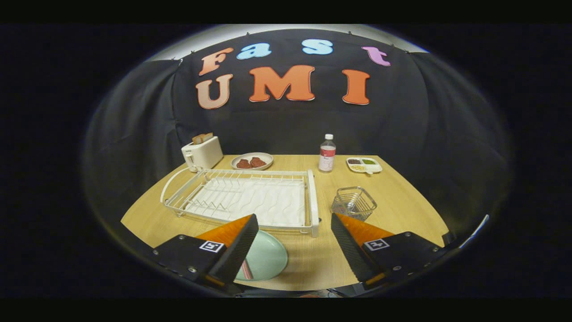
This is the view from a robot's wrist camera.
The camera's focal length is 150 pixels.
> Compared with the dish rack near (250, 199), is the point at (203, 91) closer to the camera?
No
> Between the point at (362, 167) and the dish rack near (250, 199), what's the distance in m?
0.489 m
> What depth would a depth sensor at the camera report for the point at (391, 226) in m?
0.297 m
> Where along the depth axis is the point at (362, 167), counting from the camera in m?
0.598 m
> The point at (180, 230) or the point at (180, 197): which one is farther away from the camera?
The point at (180, 197)
> Quick sanity check: the point at (239, 211) more than 0.7 m out from the camera?
No
